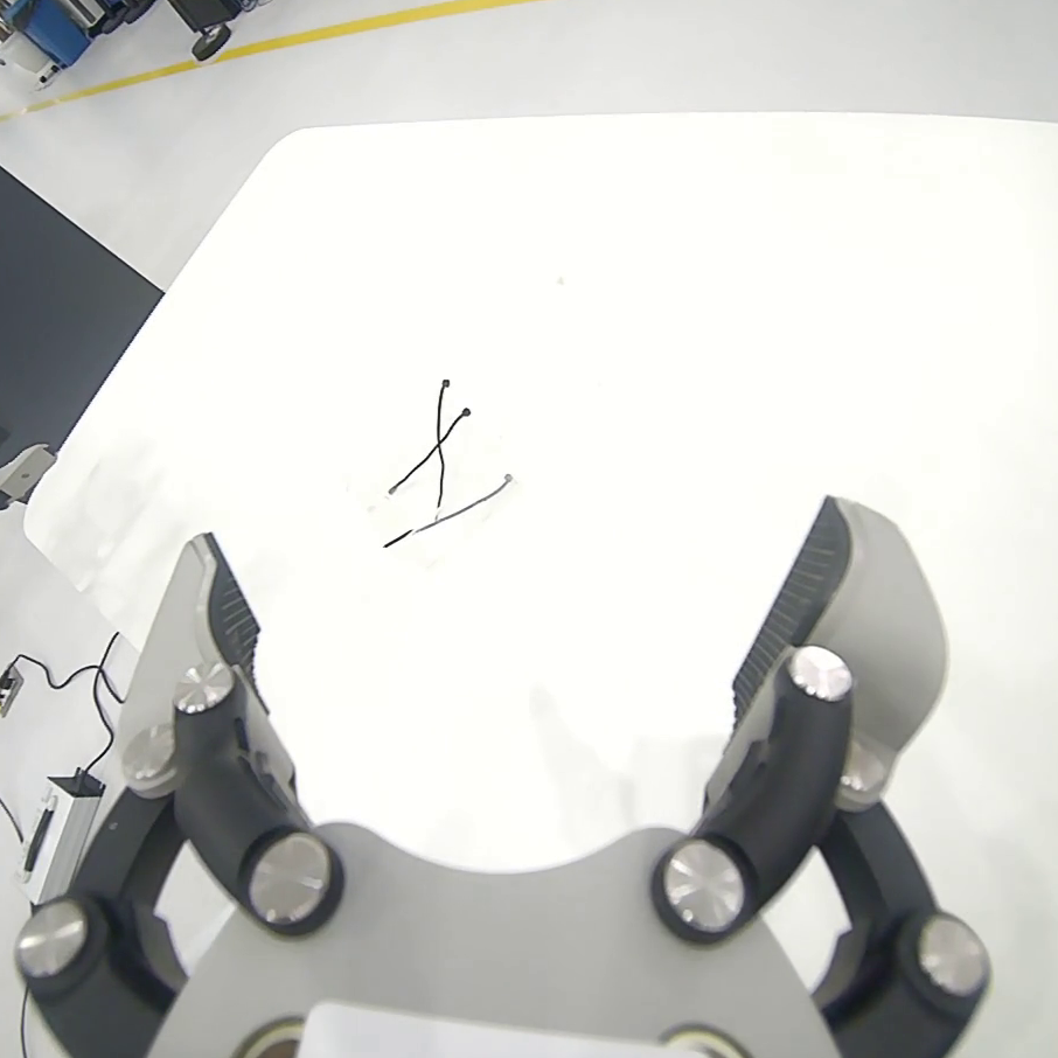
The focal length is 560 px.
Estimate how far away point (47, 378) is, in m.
1.425
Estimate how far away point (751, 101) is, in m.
1.312
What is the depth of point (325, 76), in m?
2.336
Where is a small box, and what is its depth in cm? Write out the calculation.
Position in the image: (58, 807)
Opposite edges: (33, 906), (85, 771)
Size in pixels = √((85 - 33)² + (906 - 771)²) = 145 px
Actual size ≈ 33.6 cm
Distance from the camera = focal length · actual size / size in pixels = 560 · 33.6 / 145 = 129.8 cm
